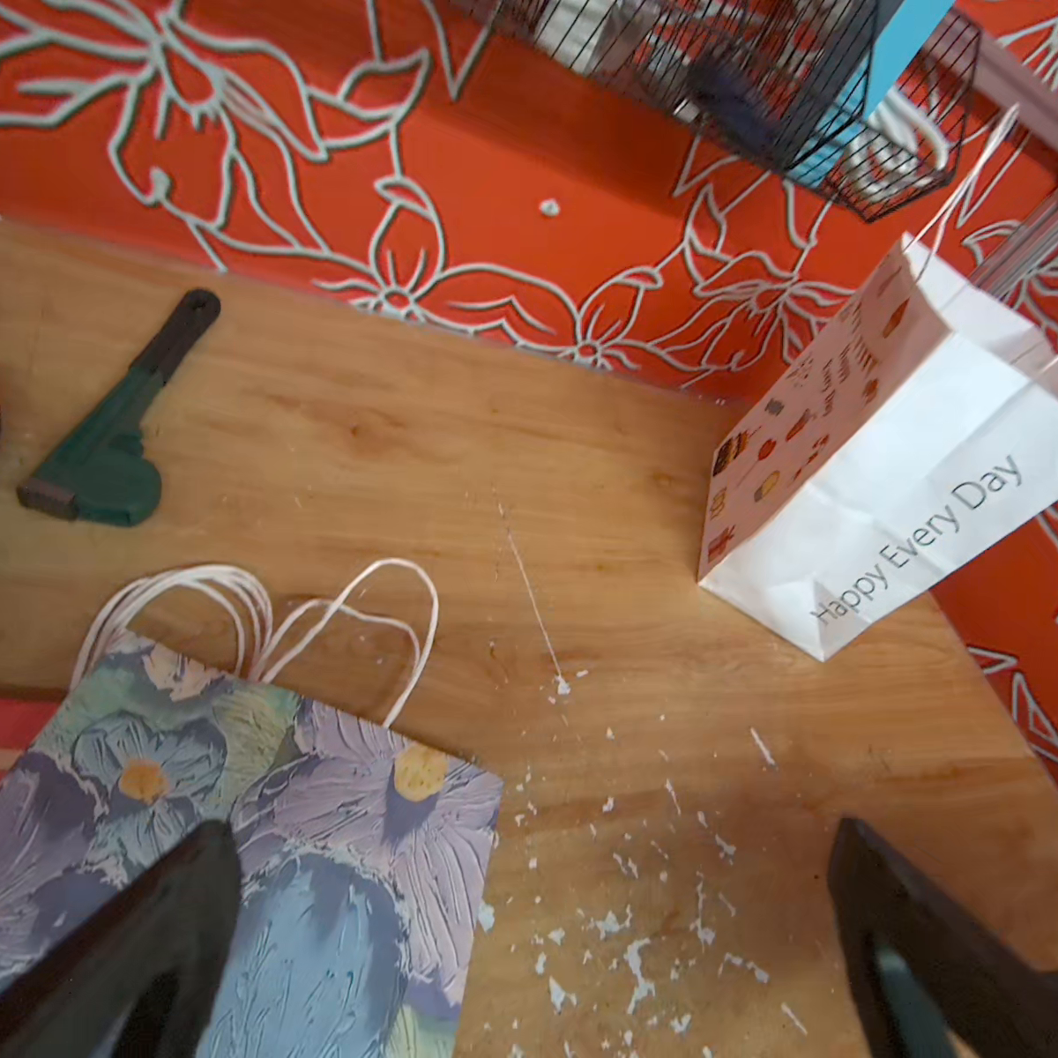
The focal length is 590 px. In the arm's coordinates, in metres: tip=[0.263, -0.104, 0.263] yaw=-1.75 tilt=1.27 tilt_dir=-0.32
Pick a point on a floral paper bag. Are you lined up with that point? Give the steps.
Floral paper bag: at (363, 821)
Spot straight below the gripper: (308, 1015)
Offset right in the image ≈ 0.009 m
Offset up in the image ≈ 0.070 m
Image right, in the arm's axes = (cos(yaw), sin(yaw)) = (cos(-1.75), sin(-1.75)) = (-0.178, -0.984)
Image up, in the arm's axes = (-sin(yaw), cos(yaw)) = (0.984, -0.178)
Move = offset right * image right + offset up * image up = 0.009 * (-0.178, -0.984) + 0.070 * (0.984, -0.178) = (0.067, -0.021) m
New position = tip + move = (0.263, -0.104) + (0.067, -0.021) = (0.330, -0.125) m
Distance to move = sqrt(0.067^2 + (-0.021)^2) = 0.070 m
Lined up (within 0.02 m)? 0.070 >= 0.02, so no
